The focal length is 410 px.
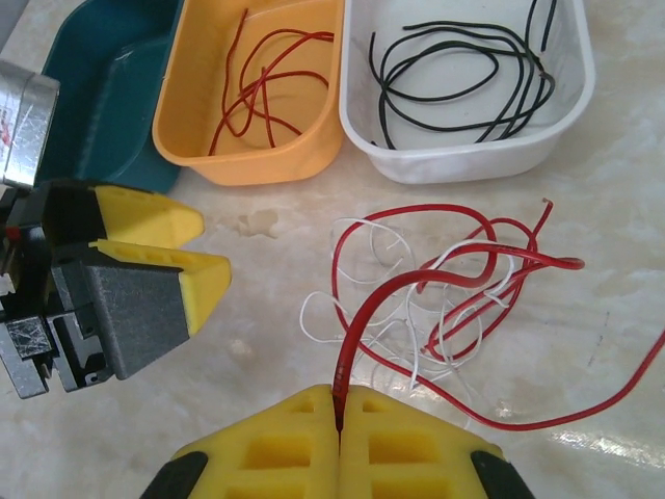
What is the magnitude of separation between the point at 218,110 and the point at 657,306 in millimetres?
399

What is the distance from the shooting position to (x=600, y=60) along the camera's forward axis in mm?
317

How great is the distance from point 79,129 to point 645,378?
55.9 centimetres

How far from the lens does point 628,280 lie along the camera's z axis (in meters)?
0.26

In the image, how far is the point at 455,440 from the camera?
0.07 meters

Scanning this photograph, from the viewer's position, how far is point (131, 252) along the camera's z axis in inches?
6.96

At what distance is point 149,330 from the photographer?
0.18m

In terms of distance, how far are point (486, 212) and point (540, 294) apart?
7.0cm

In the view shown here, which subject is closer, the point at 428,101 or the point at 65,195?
the point at 65,195

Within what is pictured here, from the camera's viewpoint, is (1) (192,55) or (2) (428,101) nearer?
(2) (428,101)

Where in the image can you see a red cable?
[415,276]

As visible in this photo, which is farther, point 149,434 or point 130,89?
point 130,89

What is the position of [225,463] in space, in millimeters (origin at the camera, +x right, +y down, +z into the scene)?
(-16, 31, 61)

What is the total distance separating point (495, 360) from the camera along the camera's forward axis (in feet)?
0.89

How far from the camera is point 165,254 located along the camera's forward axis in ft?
0.61

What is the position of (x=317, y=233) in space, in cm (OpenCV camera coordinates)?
(-1.3, -1.7, 34.1)

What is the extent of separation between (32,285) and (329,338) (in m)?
0.19

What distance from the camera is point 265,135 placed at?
38.8 centimetres
